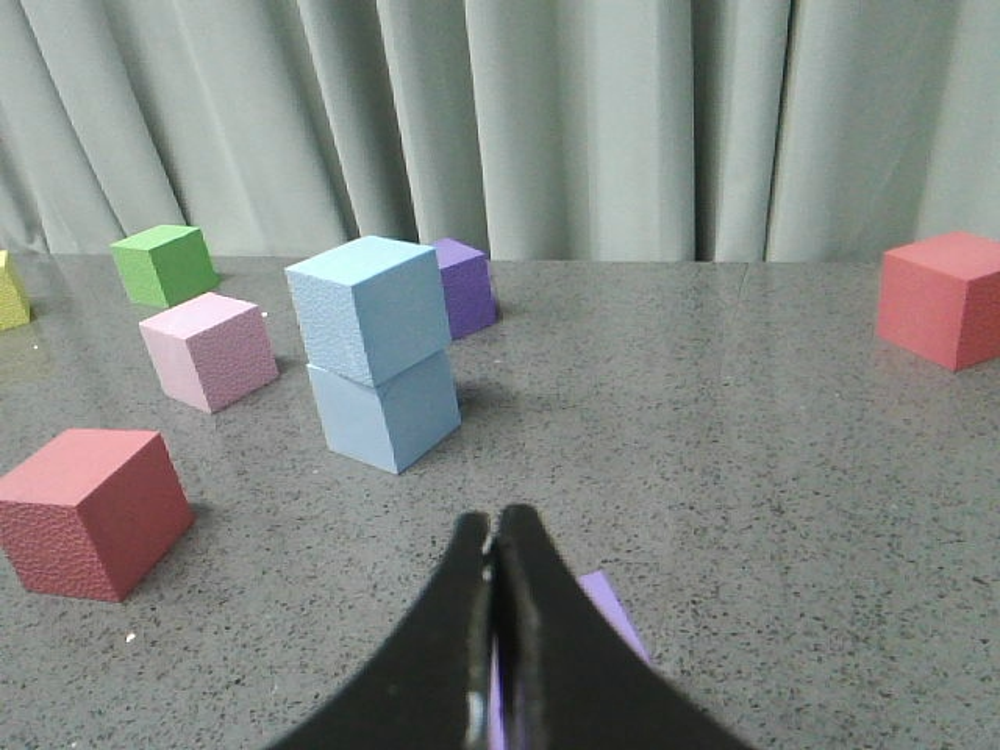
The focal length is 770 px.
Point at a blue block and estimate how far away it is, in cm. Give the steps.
Location: (369, 296)
Opposite edges: (300, 328), (442, 292)
Size in pixels = √((442 - 300)² + (328 - 292)²) = 146 px
Physical size ≈ 8.2 cm
Depth = focal length × physical size / size in pixels = 770 × 8.2 / 146 = 43.2 cm
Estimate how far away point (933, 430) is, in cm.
41.8
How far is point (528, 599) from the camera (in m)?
0.09
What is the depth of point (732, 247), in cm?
65.9
